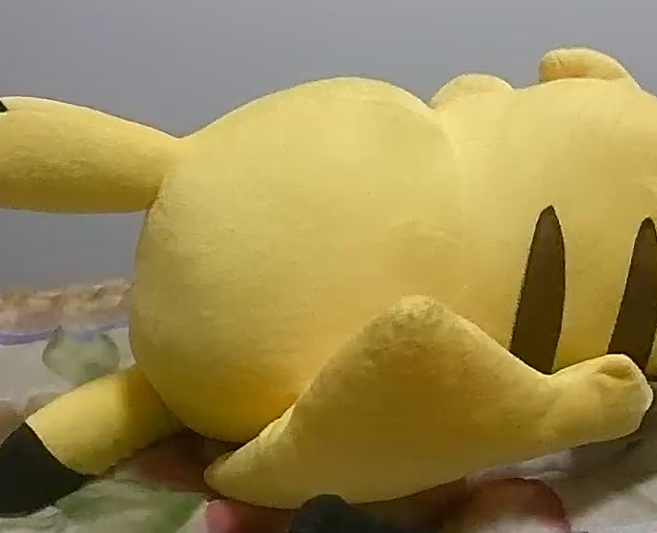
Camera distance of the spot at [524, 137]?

403 mm.

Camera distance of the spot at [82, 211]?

376 mm.

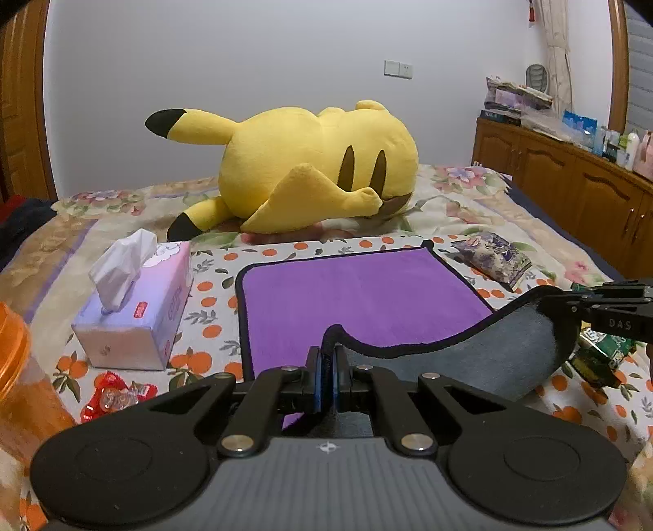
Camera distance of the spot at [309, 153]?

481 mm.

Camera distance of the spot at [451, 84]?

1428 mm.

